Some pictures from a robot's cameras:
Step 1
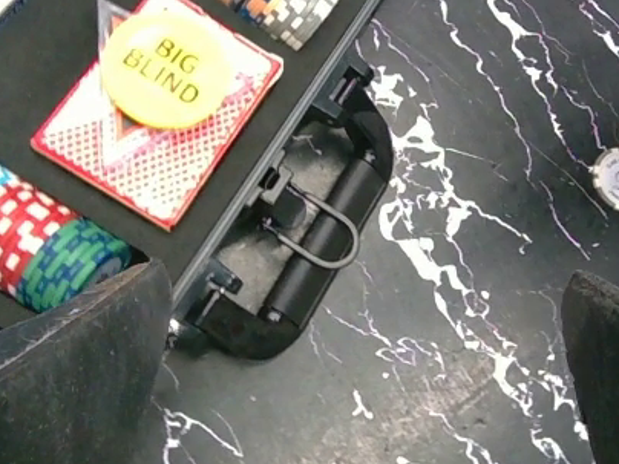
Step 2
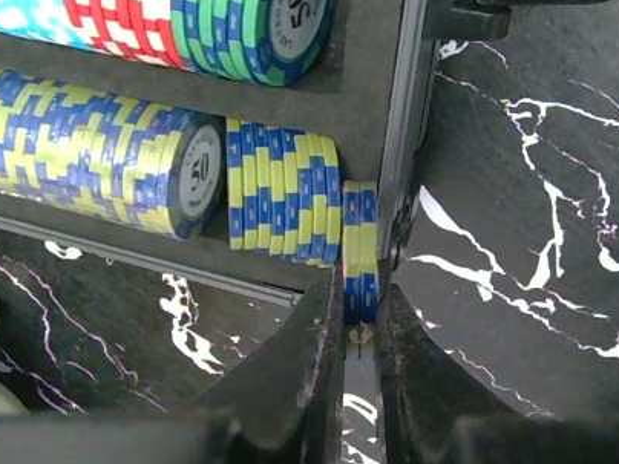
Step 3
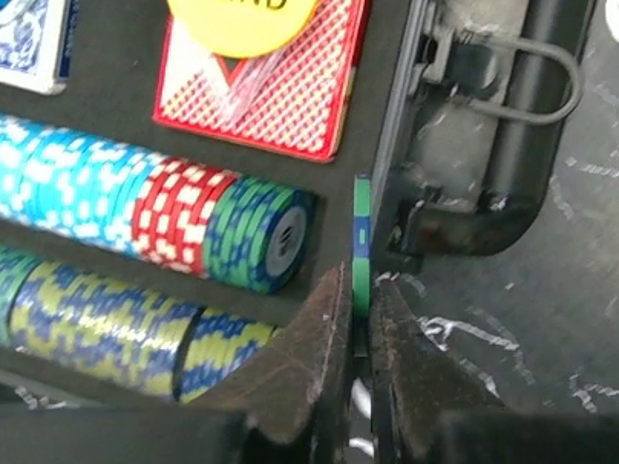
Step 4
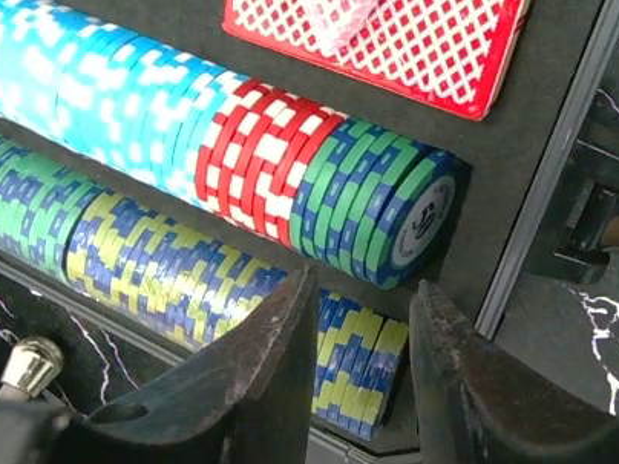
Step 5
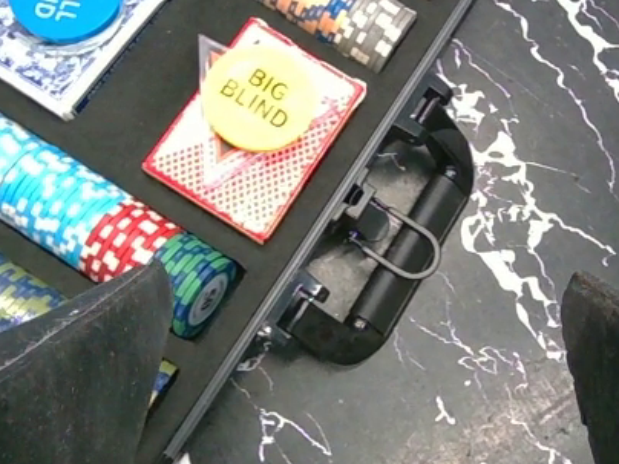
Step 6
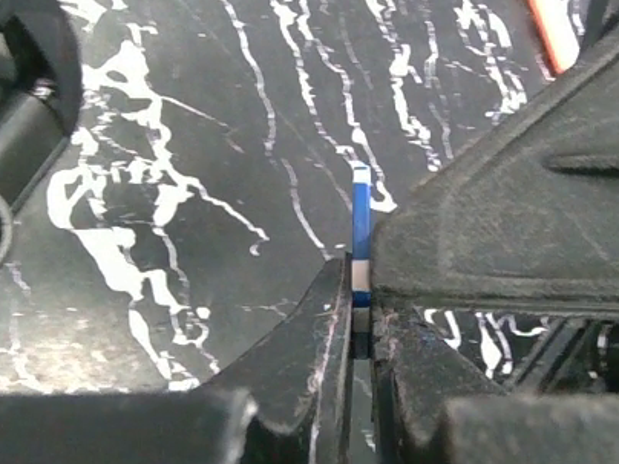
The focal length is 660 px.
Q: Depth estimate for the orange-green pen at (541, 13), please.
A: I'd estimate 18.2 inches.
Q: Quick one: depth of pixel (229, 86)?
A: The camera is 11.1 inches from pixel (229, 86).
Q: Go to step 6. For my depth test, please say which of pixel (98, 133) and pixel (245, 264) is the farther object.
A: Pixel (245, 264) is further away.
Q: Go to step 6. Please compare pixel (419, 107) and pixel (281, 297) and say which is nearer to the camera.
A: Pretty sure it's pixel (281, 297).
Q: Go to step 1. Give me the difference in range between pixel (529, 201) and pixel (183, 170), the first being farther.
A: It's 3.8 inches deeper.
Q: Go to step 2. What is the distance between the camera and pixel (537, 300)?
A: Around 9.1 inches.
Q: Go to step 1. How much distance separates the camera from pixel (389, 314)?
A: About 13.7 inches from the camera.
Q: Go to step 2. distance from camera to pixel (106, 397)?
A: The camera is 13.5 inches from pixel (106, 397).
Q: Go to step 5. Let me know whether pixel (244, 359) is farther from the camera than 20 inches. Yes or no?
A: no
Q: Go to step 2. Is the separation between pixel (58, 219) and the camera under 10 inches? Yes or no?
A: yes
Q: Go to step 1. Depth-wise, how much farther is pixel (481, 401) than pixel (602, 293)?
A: Pixel (481, 401) is 9.0 inches farther back.
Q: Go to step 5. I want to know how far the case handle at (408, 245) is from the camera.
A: 13.3 inches from the camera.
